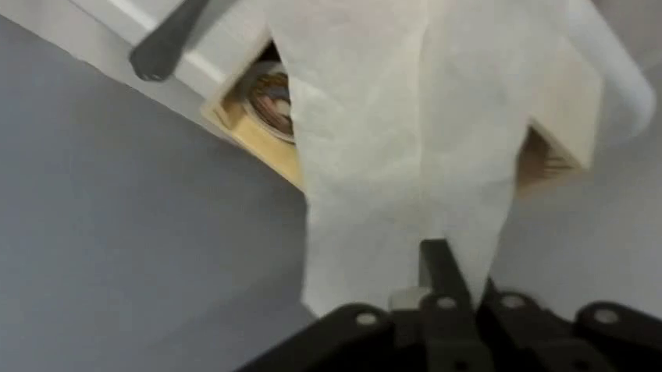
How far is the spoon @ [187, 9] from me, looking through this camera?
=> 31 cm
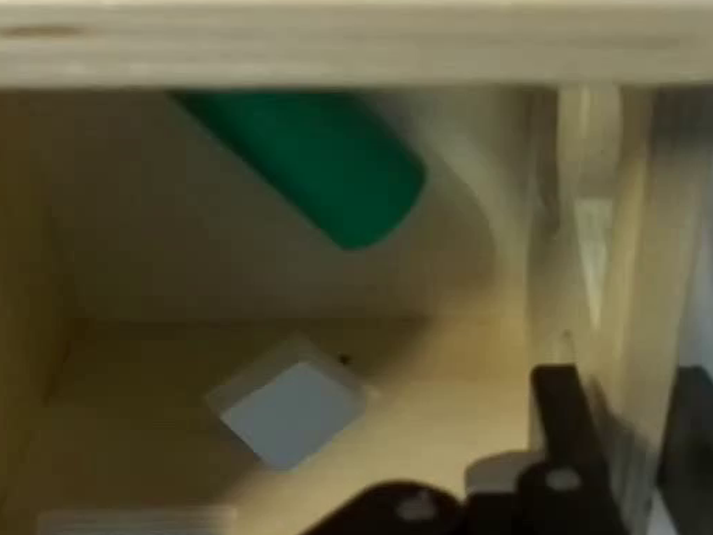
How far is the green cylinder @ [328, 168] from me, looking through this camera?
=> 24 cm
